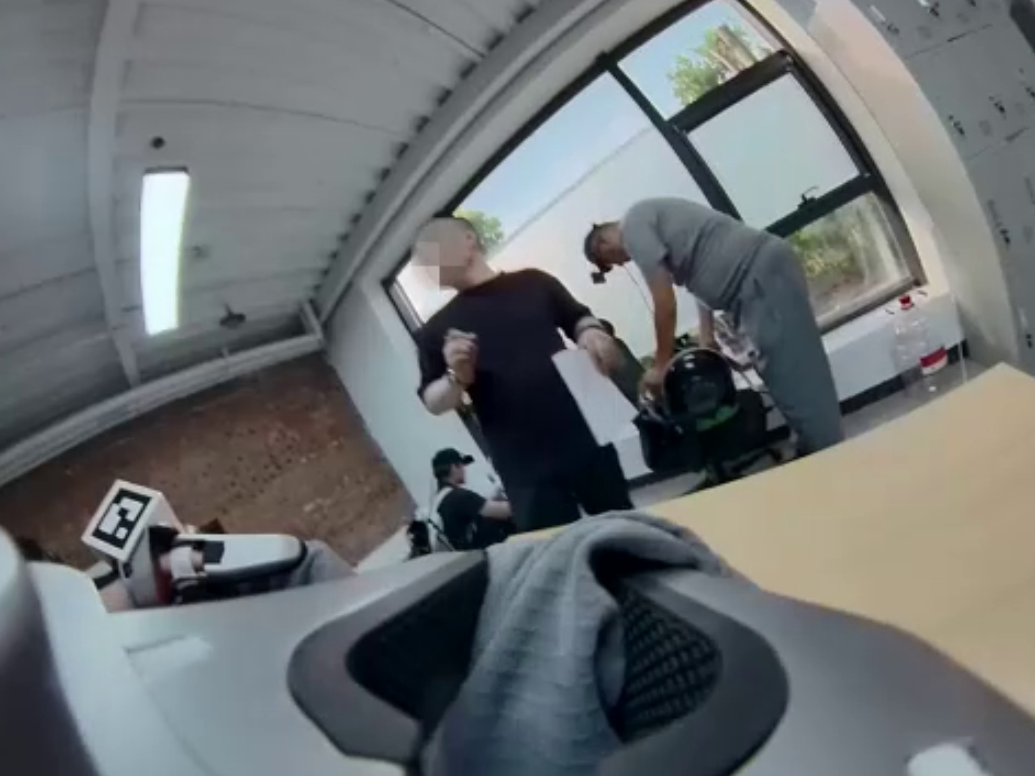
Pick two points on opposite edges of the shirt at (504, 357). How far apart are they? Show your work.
Real size ≈ 61.2 cm
Opposite edges: (501, 276), (511, 485)
Apparent size = sqrt((511 - 501)^2 + (485 - 276)^2) = 209 px
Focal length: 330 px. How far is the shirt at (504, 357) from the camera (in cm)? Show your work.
Distance from the camera = focal length * real size / apparent size = 330 * 61.2 / 209 = 96.6 cm
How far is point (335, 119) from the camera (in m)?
1.306
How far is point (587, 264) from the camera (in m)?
2.099
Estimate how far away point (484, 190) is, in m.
2.199
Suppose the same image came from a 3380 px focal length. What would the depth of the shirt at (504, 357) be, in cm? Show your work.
Distance from the camera = focal length * real size / apparent size = 3380 * 61.2 / 209 = 989.7 cm
